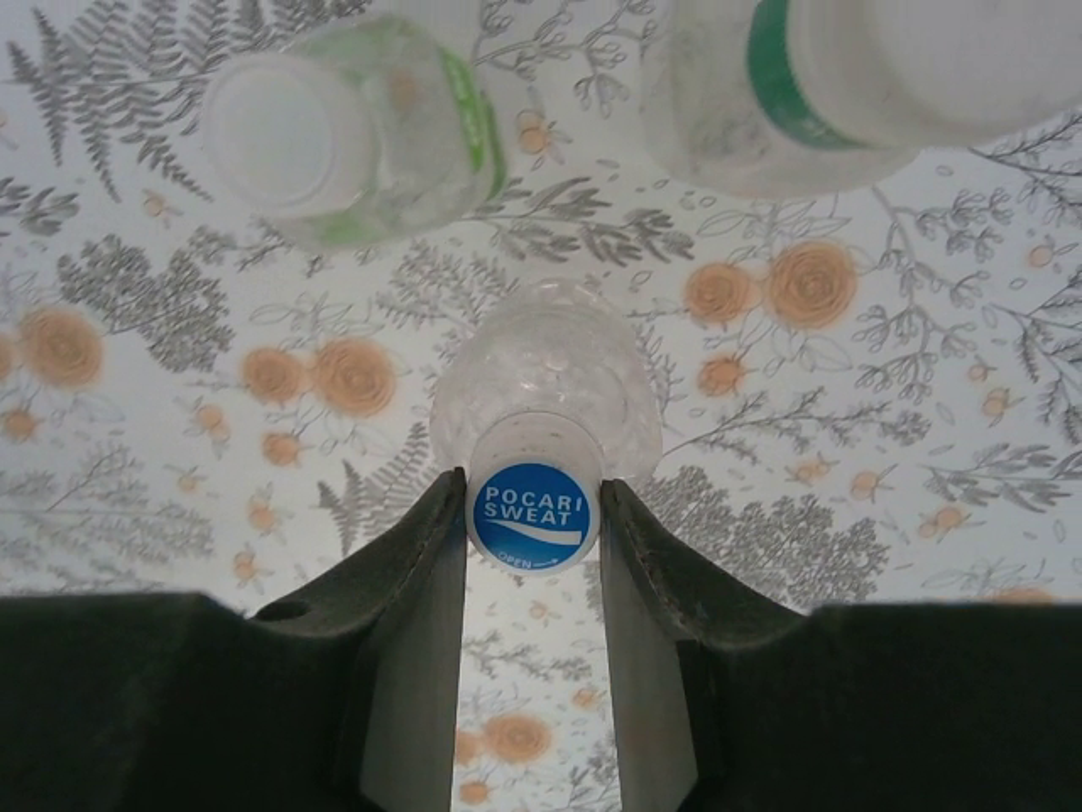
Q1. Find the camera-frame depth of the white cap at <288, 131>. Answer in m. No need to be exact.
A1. About 0.13 m.

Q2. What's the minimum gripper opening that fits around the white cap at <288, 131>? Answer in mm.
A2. About 34 mm.

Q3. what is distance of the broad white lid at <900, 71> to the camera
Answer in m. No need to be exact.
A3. About 0.09 m.

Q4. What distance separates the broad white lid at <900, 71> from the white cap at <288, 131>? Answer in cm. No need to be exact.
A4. About 11 cm.

